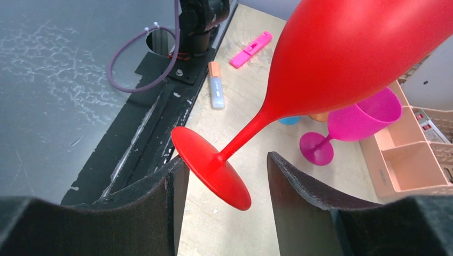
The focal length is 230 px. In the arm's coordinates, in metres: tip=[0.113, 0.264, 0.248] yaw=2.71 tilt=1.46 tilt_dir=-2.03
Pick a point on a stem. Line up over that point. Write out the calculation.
Stem: pixel (260, 121)
Where the gripper would land: (226, 160)
Gap right in the image ~ 0.019 m
Gap up in the image ~ 0.020 m
Image right, in the arm's axes = (cos(yaw), sin(yaw)) = (cos(2.71), sin(2.71)) = (-0.908, 0.418)
Image up, in the arm's axes = (-sin(yaw), cos(yaw)) = (-0.418, -0.908)
Move = gap right * image right + gap up * image up = 0.019 * (-0.908, 0.418) + 0.020 * (-0.418, -0.908) = (-0.026, -0.010) m
Goal = tip + move = (0.113, 0.264) + (-0.026, -0.010) = (0.087, 0.254) m
Distance to move = sqrt((-0.026)**2 + (-0.010)**2) = 0.028 m
Already lined up (within 0.02 m)? 0.028 >= 0.02, so no
